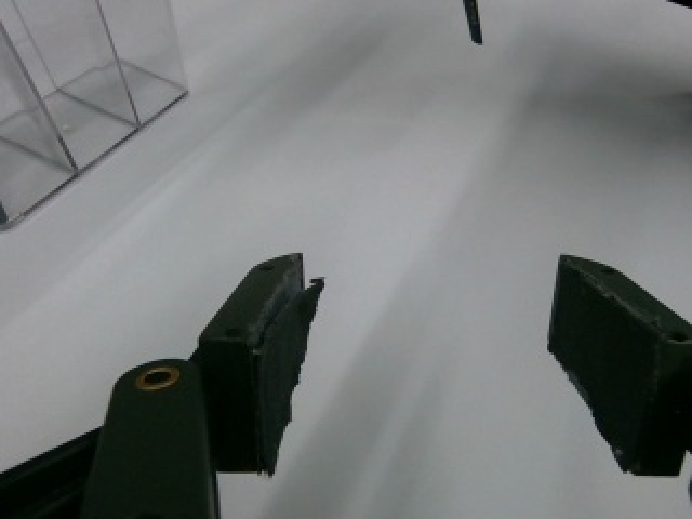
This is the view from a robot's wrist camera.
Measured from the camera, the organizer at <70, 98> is 8.5 in away.
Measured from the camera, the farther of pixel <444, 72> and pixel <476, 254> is pixel <444, 72>.
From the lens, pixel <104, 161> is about 9.7 in away.
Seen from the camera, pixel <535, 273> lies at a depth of 8.8 in.
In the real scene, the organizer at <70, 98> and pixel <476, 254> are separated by 7.8 in, point to point.
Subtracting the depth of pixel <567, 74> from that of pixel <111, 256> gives -4.7 in.
